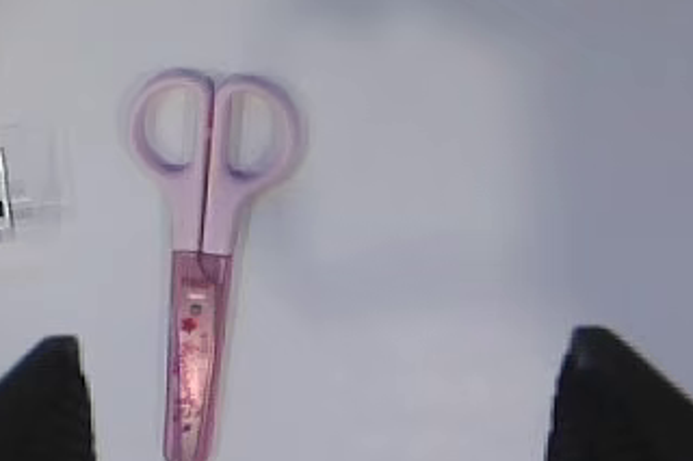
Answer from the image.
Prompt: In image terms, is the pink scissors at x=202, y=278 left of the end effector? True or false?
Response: True.

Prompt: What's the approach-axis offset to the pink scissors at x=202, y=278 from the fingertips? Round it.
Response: 18 cm.

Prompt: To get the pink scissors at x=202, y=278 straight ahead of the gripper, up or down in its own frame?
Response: Down.

